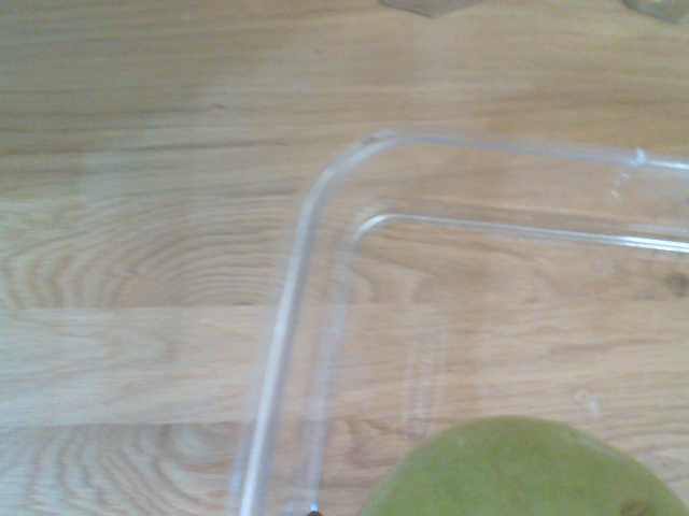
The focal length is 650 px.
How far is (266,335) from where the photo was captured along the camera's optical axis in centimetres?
29.5

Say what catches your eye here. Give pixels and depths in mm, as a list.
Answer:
- container (300,268): 299 mm

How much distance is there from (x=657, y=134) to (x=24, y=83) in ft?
0.97

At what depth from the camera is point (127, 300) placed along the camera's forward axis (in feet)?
0.97

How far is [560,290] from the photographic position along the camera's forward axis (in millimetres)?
300

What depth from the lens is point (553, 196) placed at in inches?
12.03

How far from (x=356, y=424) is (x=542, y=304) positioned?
100 millimetres

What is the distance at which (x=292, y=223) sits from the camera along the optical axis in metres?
0.30

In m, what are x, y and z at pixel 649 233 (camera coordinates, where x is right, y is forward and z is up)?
(0.140, 0.304, 0.008)

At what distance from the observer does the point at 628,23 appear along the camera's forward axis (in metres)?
0.32

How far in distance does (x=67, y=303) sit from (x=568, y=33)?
0.870 feet

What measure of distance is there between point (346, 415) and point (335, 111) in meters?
0.14

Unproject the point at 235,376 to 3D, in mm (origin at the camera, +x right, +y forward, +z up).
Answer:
(-49, 292, -56)

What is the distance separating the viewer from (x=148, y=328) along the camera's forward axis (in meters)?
0.29

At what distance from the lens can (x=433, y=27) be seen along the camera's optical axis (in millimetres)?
315
